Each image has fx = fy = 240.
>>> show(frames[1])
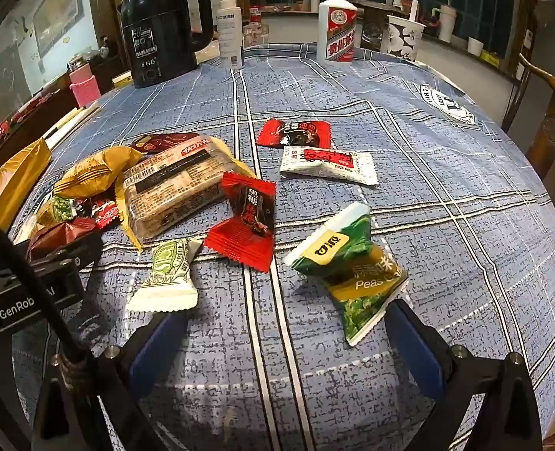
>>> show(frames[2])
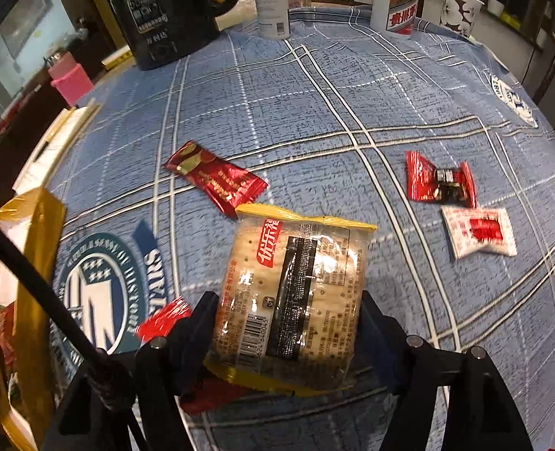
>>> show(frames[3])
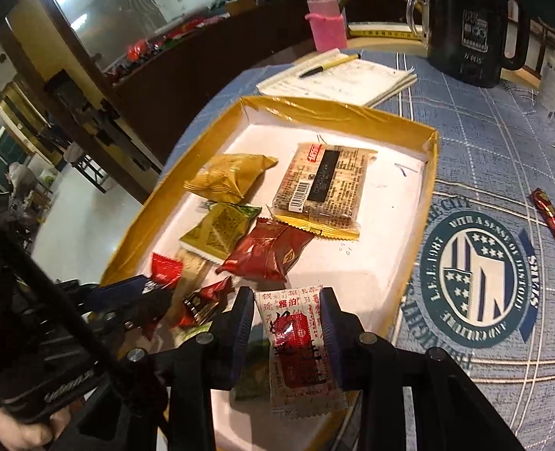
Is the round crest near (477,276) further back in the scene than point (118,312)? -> yep
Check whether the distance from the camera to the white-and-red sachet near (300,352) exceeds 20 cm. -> nope
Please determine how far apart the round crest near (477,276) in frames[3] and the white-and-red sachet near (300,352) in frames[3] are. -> 15.3 cm or so.
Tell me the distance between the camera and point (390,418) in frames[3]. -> Close to 4.0 cm.
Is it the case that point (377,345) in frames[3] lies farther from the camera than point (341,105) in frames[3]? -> nope
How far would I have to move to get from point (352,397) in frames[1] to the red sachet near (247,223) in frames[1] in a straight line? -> Roughly 10.2 cm.
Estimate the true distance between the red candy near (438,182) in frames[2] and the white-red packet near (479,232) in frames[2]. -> Estimated: 4.5 cm.
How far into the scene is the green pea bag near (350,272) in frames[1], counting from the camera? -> I'd say 10.0 cm.
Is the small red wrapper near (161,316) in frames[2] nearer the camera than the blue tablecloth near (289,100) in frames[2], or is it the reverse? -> I'd say the small red wrapper.
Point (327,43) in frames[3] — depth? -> Point (327,43) in frames[3] sits about 41.7 cm away.
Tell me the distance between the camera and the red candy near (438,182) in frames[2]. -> Around 13.3 cm.
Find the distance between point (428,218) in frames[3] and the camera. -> 17.1 cm from the camera.
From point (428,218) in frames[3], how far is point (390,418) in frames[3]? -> About 17.3 cm apart.
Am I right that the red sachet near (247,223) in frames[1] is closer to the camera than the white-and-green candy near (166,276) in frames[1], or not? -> nope
